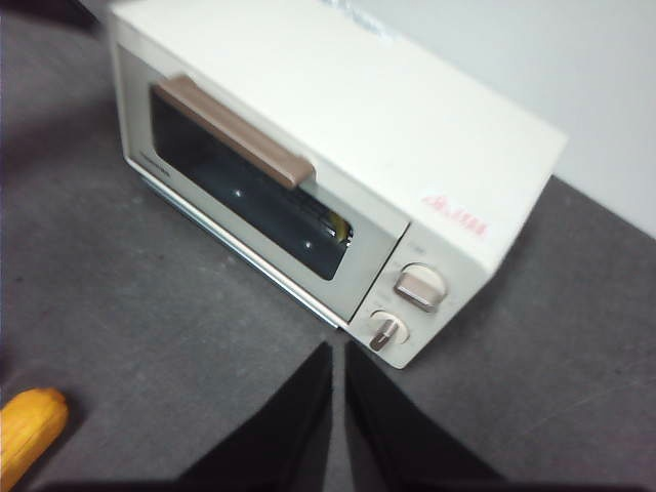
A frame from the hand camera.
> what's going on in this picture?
a small toaster oven sits on a dark grey surface, with a yellow-orange object at the lower left and dark, blurry gripper fingers at the bottom.
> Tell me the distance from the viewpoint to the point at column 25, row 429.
12.5 in
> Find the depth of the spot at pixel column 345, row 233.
14.5 in
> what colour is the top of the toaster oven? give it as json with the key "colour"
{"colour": "white"}
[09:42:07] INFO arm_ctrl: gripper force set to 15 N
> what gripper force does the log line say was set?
the gripper force was set to 15 N.
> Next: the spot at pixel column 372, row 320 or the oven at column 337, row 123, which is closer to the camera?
The oven at column 337, row 123
